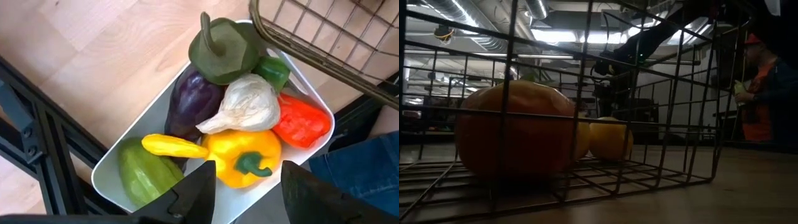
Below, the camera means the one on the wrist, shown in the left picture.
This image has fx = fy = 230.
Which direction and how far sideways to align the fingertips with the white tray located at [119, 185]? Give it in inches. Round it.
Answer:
Maybe 4 in left.
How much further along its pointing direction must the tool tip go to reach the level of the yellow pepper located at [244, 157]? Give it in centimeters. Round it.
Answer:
The yellow pepper located at [244, 157] is 9 cm ahead.
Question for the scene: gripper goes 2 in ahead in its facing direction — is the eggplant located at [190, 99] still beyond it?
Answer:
Yes
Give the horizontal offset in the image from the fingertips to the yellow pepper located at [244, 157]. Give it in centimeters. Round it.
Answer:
Should be 1 cm right.
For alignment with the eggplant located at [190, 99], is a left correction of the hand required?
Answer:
Yes
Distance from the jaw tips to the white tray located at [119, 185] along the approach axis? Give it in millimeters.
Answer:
Approximately 91 mm.
